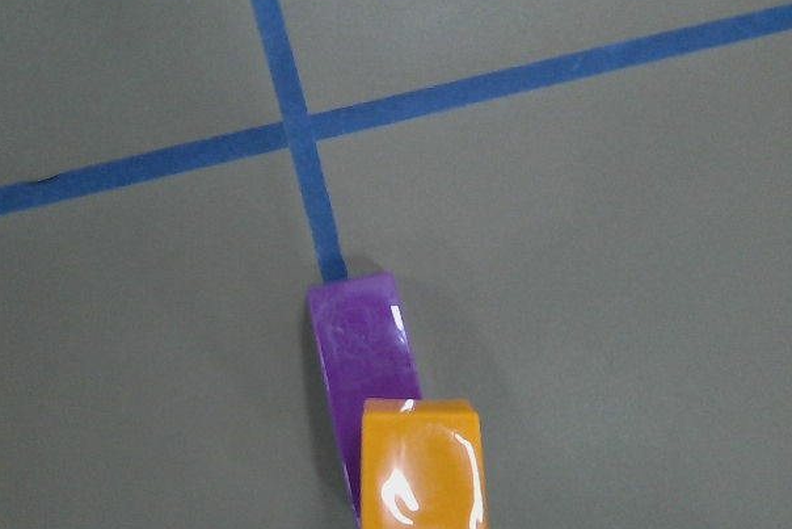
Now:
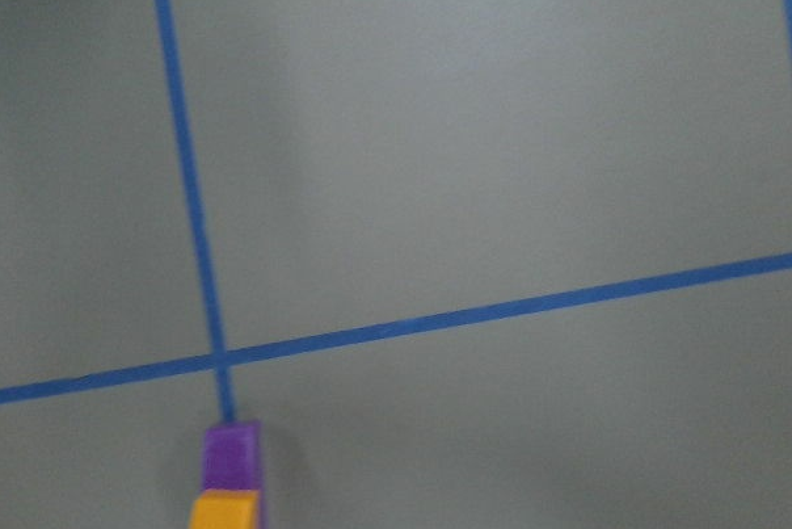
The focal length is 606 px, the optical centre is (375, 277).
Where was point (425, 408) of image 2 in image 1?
[651, 191]
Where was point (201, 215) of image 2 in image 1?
out of view
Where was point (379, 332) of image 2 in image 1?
[570, 68]
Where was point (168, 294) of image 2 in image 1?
[199, 19]
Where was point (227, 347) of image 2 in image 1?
[310, 107]
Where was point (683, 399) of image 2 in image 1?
out of view
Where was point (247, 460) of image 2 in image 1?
[378, 285]
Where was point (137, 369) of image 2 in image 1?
[153, 157]
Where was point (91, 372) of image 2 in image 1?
[69, 167]
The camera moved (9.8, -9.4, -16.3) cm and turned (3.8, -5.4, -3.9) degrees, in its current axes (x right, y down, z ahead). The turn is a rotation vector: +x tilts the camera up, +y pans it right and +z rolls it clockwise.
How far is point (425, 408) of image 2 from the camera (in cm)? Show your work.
Same point in image 1: (651, 191)
Lens distortion: small
Corrected for the turn = (651, 191) rotated by (-3.8, 5.4, 3.9) degrees = (725, 250)
Shift in x = 725 − 425 = 300 px
Pixels from centre = 725 − 375 = 350 px
Depth = (focal length × move right − pixels from centre × move ahead) / shift = (606 × 9.8 − 350 × (-16.3)) / 300 = (5938.8 − (-5705)) / 300 = 11643.8 / 300 = 38.8 cm
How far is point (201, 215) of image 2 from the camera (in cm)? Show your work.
Same point in image 1: out of view, so can't triangulate
Depth by eye ≈ 39.6 cm
